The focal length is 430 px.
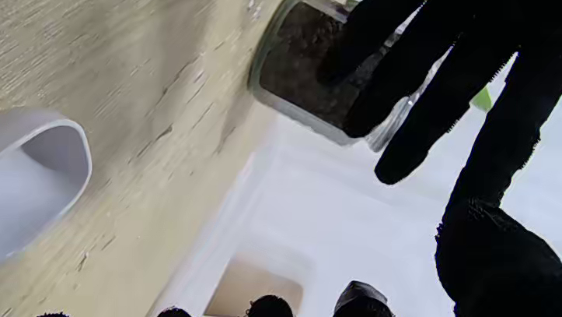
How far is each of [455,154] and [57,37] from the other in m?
0.817

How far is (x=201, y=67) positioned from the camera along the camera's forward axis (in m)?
0.267

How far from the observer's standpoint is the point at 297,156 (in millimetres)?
762

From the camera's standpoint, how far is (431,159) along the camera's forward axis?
2.681 ft

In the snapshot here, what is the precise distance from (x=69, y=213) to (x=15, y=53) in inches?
3.90

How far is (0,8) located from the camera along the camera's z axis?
0.346 ft

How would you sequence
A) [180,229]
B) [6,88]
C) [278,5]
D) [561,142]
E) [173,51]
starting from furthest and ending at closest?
[561,142], [180,229], [278,5], [173,51], [6,88]

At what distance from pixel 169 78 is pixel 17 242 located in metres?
0.126

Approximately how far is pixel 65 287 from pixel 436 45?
0.778 feet

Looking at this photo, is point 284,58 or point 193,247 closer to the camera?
point 284,58

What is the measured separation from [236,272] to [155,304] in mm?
120

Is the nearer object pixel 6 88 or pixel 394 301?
pixel 6 88

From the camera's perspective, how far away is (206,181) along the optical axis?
46.5 centimetres

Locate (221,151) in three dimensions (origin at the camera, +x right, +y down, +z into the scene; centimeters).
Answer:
(-6.6, -0.7, 46.1)

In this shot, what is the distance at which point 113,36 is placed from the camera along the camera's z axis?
160 mm

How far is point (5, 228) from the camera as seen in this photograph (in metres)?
0.120

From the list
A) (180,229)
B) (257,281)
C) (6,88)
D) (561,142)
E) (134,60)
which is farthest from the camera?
(561,142)

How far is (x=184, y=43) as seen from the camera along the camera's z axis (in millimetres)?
226

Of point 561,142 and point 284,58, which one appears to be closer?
point 284,58

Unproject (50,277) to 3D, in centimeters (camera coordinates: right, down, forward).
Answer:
(-11.8, 6.1, 21.0)

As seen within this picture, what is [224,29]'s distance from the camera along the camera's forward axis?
27.7 cm

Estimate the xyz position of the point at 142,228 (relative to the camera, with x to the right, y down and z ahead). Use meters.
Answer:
(-0.108, 0.055, 0.325)

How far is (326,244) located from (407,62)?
47.9 cm
